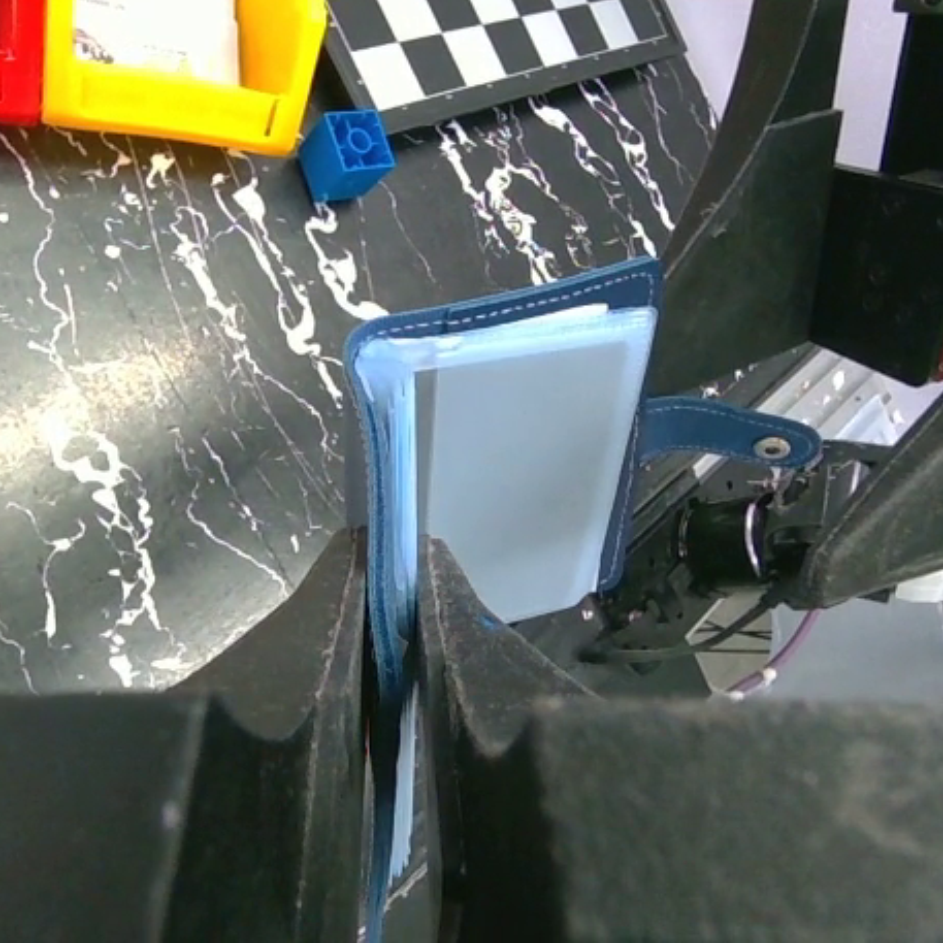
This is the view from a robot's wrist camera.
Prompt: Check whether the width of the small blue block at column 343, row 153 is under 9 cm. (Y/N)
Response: Y

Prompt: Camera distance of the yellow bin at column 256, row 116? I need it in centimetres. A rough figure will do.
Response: Roughly 39 cm.

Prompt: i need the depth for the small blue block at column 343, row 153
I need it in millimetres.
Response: About 418 mm from the camera.

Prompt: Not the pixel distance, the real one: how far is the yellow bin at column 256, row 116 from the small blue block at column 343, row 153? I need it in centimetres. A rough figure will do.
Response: Straight line: 5 cm.

